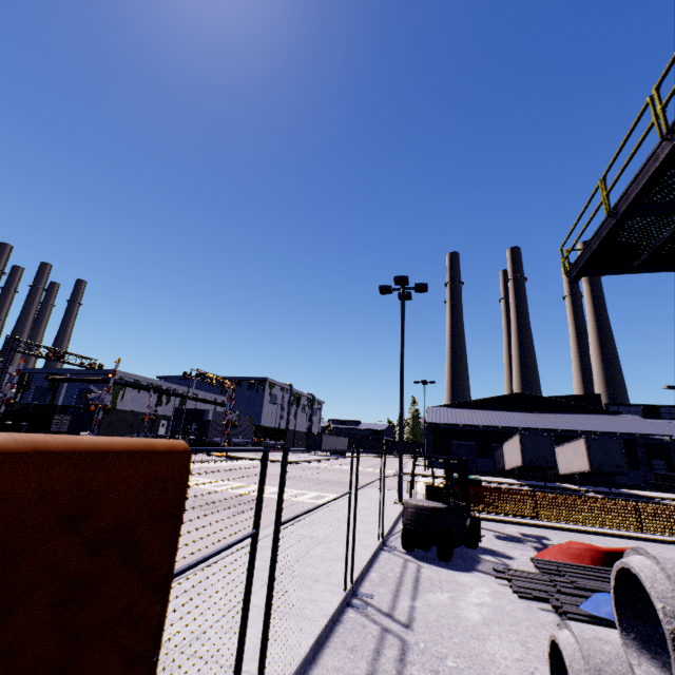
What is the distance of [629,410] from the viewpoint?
48.2 metres

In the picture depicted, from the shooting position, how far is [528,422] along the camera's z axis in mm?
39438

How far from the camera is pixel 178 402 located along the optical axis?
65438 mm

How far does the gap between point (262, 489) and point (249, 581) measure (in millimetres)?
688

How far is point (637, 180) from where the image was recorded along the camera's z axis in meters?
6.80

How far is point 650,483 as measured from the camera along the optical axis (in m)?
37.9

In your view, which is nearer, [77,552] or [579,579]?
[77,552]

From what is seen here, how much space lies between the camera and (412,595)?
572 cm

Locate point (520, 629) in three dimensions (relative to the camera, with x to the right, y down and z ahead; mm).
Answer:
(2639, 4206, 4867)

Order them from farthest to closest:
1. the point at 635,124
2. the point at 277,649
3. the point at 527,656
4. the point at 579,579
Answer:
1. the point at 635,124
2. the point at 579,579
3. the point at 527,656
4. the point at 277,649

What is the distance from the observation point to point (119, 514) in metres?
1.41

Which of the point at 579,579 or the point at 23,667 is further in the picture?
the point at 579,579

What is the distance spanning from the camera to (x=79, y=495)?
1.25 metres

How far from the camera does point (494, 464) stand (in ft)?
141

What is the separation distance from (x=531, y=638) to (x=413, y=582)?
6.86ft

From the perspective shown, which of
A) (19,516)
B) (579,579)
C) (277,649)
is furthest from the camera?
(579,579)

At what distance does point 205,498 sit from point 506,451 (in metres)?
31.9

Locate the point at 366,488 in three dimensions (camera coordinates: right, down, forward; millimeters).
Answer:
(1560, 8142, 18156)

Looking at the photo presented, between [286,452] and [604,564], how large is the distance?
8.60 meters

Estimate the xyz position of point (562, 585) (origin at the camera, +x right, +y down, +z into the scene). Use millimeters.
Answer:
(3901, 4304, 5848)

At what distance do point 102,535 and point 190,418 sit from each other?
68497mm

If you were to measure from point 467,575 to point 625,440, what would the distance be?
152 feet

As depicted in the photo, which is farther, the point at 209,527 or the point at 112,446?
the point at 209,527
